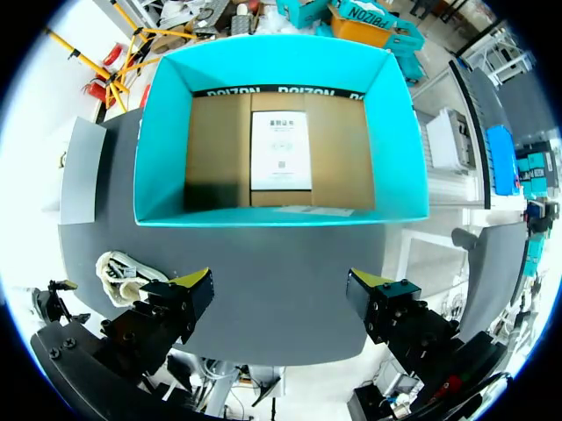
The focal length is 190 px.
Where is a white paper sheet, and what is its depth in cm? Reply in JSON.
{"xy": [281, 149], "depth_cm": 34.9}
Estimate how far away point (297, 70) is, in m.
0.272
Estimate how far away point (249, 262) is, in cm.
35.0
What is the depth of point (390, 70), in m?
0.217
